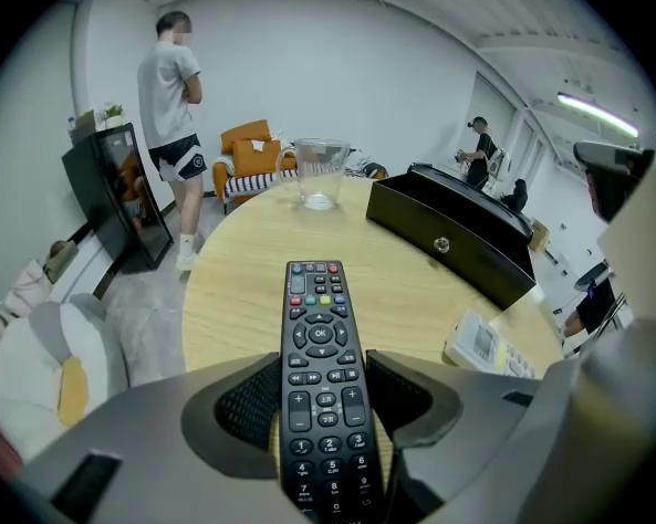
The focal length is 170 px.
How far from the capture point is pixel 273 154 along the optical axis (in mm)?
1542

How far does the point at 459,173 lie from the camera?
1.973 metres

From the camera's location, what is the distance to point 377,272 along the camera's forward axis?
0.163 meters

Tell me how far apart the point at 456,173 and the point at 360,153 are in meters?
1.504

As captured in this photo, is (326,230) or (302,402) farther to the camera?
(326,230)

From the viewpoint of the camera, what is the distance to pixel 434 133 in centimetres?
191.0

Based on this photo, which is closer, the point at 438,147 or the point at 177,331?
the point at 177,331

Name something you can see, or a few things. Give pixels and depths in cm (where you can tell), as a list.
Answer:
- black remote control (321, 374): 7.8 cm
- black box (456, 236)
- white remote (487, 344)
- standing person (173, 107)
- glass (321, 171)

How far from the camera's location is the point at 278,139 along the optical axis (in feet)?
5.373

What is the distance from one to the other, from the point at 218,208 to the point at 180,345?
5.230ft

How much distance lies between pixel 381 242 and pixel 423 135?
2.810 m

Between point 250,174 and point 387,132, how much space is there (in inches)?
71.40

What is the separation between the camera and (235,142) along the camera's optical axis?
50.65 inches

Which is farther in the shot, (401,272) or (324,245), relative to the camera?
(324,245)

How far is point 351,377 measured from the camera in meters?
0.077

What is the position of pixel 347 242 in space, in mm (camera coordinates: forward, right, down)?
(197, 23, -23)

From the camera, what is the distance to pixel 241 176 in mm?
1423

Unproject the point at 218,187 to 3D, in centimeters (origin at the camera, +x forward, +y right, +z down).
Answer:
(137.6, -104.4, -73.7)
